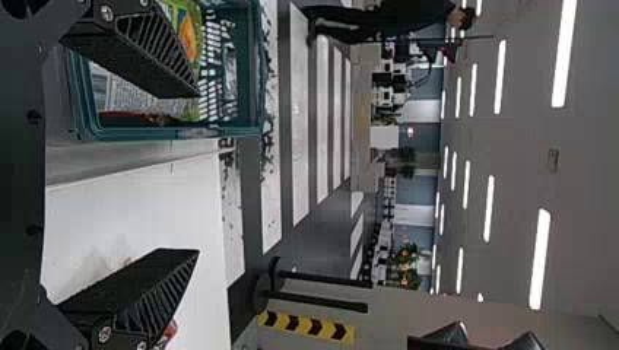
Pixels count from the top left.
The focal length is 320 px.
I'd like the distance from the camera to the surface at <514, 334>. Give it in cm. approximately 239.4 cm
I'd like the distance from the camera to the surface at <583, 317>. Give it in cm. approximately 255.3 cm
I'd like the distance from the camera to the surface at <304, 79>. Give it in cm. approximately 352.7 cm
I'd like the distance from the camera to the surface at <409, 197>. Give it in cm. approximately 1415.9 cm
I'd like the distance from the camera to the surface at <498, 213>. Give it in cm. approximately 540.5 cm
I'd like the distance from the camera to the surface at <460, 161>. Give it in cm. approximately 904.0 cm
